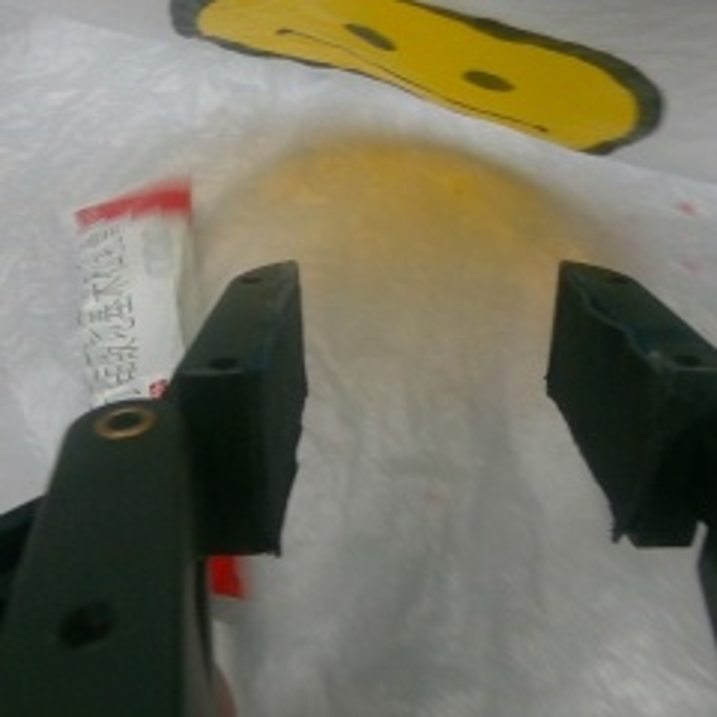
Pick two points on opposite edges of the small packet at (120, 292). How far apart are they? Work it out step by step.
Real span ≈ 2.1 cm
Edges: (85, 294), (181, 289)
Apparent span = √((181 - 85)² + (294 - 289)²) = 96 px
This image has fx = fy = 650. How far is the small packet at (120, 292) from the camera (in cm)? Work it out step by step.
Distance = focal length · real span / apparent span = 650 · 2.1 / 96 = 14.2 cm
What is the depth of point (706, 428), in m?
0.08
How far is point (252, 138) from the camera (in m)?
0.19
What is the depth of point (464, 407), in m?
0.14
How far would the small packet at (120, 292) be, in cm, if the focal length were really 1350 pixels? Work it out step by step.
Distance = focal length · real span / apparent span = 1350 · 2.1 / 96 = 29.5 cm
